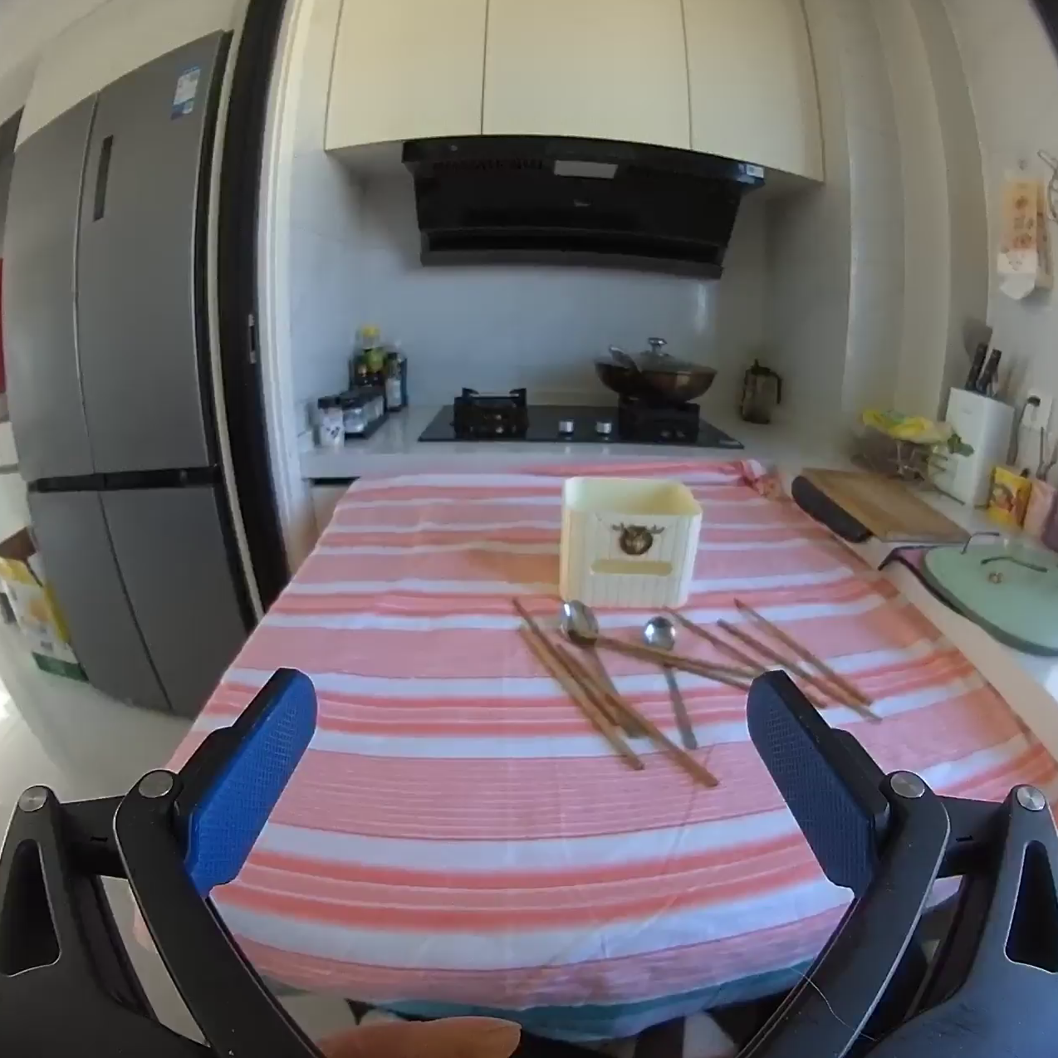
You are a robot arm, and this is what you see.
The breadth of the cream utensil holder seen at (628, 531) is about 0.161 m.
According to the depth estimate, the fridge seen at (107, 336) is 0.832 m from the camera.
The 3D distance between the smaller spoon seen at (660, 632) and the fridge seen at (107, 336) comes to 1.293 m.
